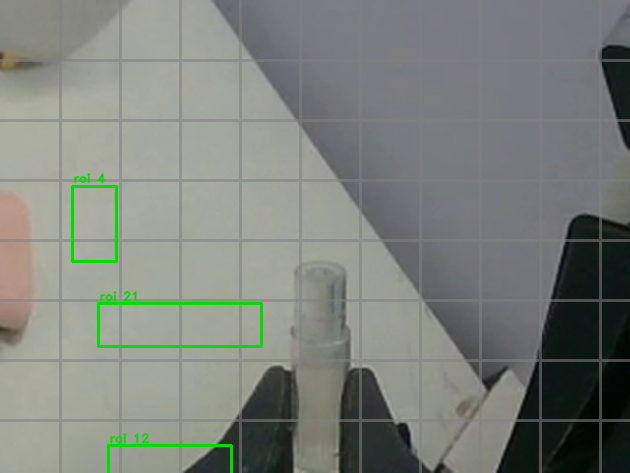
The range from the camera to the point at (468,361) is 83 cm.
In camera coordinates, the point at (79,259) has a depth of 50 cm.
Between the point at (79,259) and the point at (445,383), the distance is 34 cm.
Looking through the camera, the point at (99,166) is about 56 cm away.
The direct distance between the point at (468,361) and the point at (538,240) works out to 13 cm.
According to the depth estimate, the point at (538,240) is 78 cm from the camera.
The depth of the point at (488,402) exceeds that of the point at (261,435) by 64 cm.
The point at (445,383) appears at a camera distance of 73 cm.
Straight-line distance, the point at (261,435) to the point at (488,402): 67 cm.
